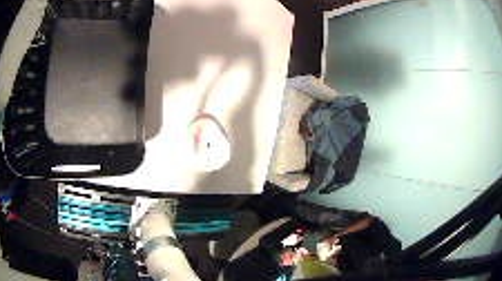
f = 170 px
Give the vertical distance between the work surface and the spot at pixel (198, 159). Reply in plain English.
Measured up from the work surface, the spot at pixel (198, 159) is at 3.0 inches.
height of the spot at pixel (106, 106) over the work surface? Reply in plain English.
Measured up from the work surface, the spot at pixel (106, 106) is at 0.0 inches.
